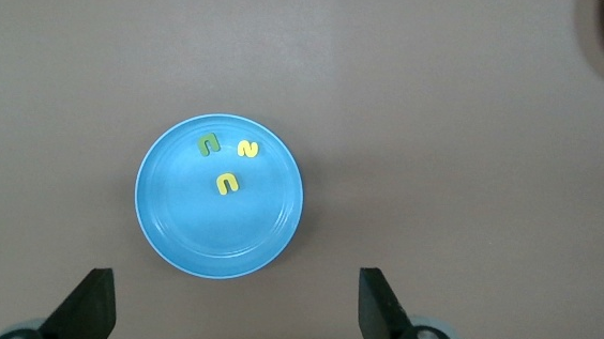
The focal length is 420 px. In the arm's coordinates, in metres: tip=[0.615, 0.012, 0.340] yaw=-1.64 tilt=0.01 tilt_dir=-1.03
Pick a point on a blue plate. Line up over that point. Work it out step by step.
Blue plate: pixel (220, 203)
Spot straight below the gripper: (253, 148)
Error right in the image ≈ -0.043 m
Error up in the image ≈ -0.068 m
Image right, in the arm's axes = (cos(yaw), sin(yaw)) = (cos(-1.64), sin(-1.64)) = (-0.069, -0.998)
Image up, in the arm's axes = (-sin(yaw), cos(yaw)) = (0.998, -0.069)
Move = error right × image right + error up × image up = -0.043 × (-0.069, -0.998) + (-0.068) × (0.998, -0.069) = (-0.065, 0.048) m
Target = tip + move = (0.615, 0.012) + (-0.065, 0.048) = (0.550, 0.060) m
Distance to move = √((-0.065)² + 0.048²) = 0.081 m
Lined up before the move (within 0.02 m)? 0.081 ≥ 0.02, so no
